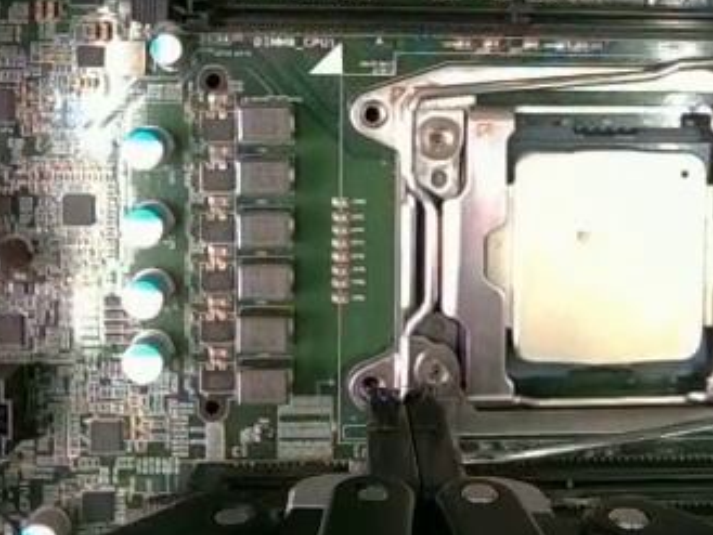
Q: Edge to edge, how wide is the cpu?
Options: 0.02 metres | 0.04 metres | 0.19 metres | 0.09 metres
A: 0.04 metres
Q: How far away does the cpu sit from the point where this was shot?
Options: 0.17 metres | 0.08 metres
A: 0.17 metres
